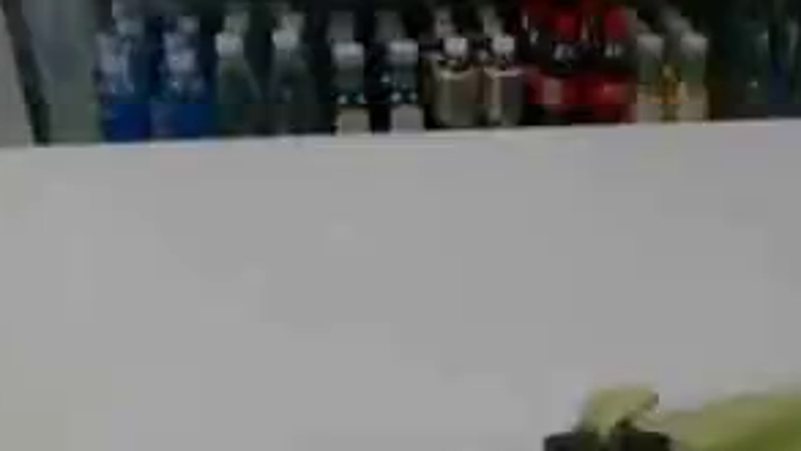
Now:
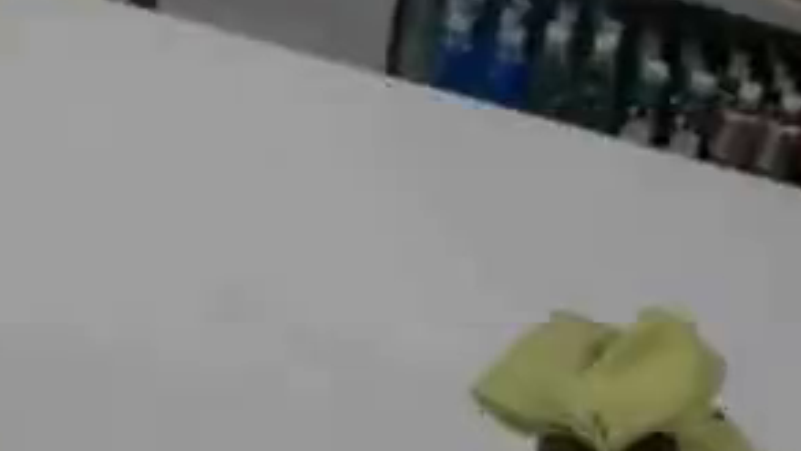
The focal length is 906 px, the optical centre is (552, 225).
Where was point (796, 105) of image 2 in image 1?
[508, 45]
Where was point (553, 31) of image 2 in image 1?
[224, 43]
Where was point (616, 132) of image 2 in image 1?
[331, 129]
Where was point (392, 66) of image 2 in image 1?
[42, 136]
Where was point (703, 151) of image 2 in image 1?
[429, 122]
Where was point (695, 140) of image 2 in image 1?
[417, 113]
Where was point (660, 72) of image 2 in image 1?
[356, 53]
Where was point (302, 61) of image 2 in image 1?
out of view
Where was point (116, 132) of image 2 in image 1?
out of view
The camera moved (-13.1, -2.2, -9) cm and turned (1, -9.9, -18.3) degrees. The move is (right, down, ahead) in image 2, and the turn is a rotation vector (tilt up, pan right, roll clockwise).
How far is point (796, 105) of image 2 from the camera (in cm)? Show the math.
Match in image 1: (508, 45)
Lens distortion: small
Without the rotation = (508, 45) rotated by (-1, 9.9, 18.3) degrees = (719, 79)
Disparity in x = 719 - 796 = -77 px
Pixels from centre = 719 - 552 = 167 px
Depth = (focal length * move right - pixels from centre * move ahead) / disparity = (906 * (-13.1) - 167 * (-9)) / (-77) = (-11868.6 - (-1503)) / (-77) = -10365.6 / (-77) = 134.6 cm
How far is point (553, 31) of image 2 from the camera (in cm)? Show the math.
Match in image 1: (224, 43)
Lens distortion: small
Without the rotation = (224, 43) rotated by (-1, 9.9, 18.3) degrees = (457, 1)
Disparity in x = 457 - 553 = -96 px
Pixels from centre = 457 - 552 = -95 px
Depth = (focal length * move right - pixels from centre * move ahead) / disparity = (906 * (-13.1) - (-95) * (-9)) / (-96) = (-11868.6 - 855) / (-96) = -12723.6 / (-96) = 132.5 cm
